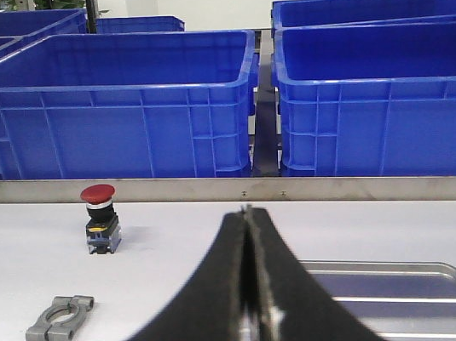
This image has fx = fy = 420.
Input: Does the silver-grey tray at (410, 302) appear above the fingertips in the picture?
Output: No
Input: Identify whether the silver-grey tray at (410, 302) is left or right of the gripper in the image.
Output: Right
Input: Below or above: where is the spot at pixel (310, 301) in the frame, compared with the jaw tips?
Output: Below
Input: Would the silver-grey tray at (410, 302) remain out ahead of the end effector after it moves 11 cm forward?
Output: Yes
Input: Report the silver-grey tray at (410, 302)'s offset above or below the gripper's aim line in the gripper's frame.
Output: 22.2 cm down
